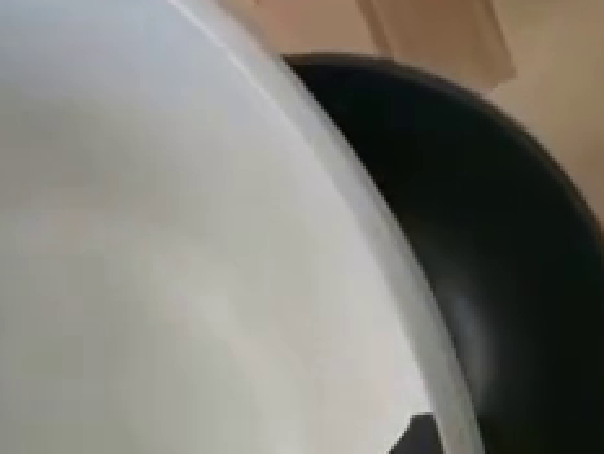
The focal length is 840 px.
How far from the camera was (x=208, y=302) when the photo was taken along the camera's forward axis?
0.478 feet

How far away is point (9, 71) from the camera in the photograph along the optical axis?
0.139 metres

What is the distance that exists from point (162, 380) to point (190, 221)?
29mm

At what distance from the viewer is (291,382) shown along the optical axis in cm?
13.8

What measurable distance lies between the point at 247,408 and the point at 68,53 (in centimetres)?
6.3

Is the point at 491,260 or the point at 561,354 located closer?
the point at 561,354

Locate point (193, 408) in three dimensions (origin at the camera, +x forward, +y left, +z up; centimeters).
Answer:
(14.8, 1.9, -3.2)

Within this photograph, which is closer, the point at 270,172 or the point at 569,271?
the point at 270,172

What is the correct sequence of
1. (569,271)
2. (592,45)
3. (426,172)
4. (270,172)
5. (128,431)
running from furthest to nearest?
1. (592,45)
2. (426,172)
3. (569,271)
4. (128,431)
5. (270,172)

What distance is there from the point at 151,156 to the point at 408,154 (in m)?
0.106

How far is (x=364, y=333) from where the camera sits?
0.394 feet

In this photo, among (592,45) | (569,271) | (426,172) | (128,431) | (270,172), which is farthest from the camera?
(592,45)

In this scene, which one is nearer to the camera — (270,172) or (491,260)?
(270,172)

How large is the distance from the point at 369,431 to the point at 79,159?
2.60 inches

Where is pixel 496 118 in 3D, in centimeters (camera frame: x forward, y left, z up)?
(20.3, -4.7, 2.6)

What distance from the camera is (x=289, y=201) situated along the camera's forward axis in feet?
0.409

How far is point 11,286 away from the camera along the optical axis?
156 mm

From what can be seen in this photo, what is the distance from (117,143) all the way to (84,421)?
1.97 inches

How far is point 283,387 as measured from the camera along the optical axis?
5.51 inches

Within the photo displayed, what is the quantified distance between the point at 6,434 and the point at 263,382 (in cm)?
4.9

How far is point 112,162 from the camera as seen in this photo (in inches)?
5.64

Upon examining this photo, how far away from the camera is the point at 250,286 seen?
14.0 centimetres

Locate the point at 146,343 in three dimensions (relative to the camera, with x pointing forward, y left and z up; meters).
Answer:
(0.150, 0.027, -0.021)
